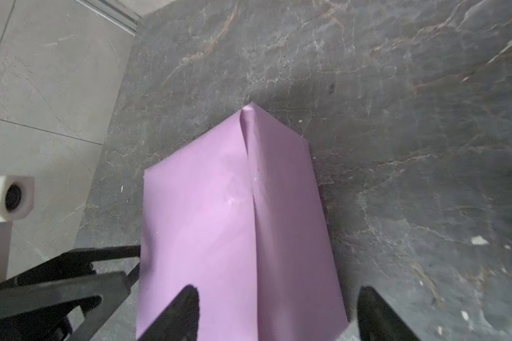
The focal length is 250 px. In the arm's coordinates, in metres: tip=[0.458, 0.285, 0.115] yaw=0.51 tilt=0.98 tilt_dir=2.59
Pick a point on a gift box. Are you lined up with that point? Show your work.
Gift box: at (236, 237)
Spot straight below the gripper: (362, 274)
Gap right in the picture ≈ -0.044 m
Gap up in the picture ≈ 0.022 m
Picture right, in the arm's axes = (cos(yaw), sin(yaw)) = (cos(0.51), sin(0.51)) = (0.873, 0.488)
Picture up, in the arm's axes = (-sin(yaw), cos(yaw)) = (-0.488, 0.873)
Move = gap right · picture right + gap up · picture up = -0.044 · (0.873, 0.488) + 0.022 · (-0.488, 0.873) = (-0.049, -0.002) m
Goal = tip + move = (0.458, 0.285) + (-0.049, -0.002) = (0.409, 0.283) m
Distance to move = √((-0.049)² + (-0.002)²) = 0.049 m
Lined up (within 0.02 m)? 0.049 ≥ 0.02, so no
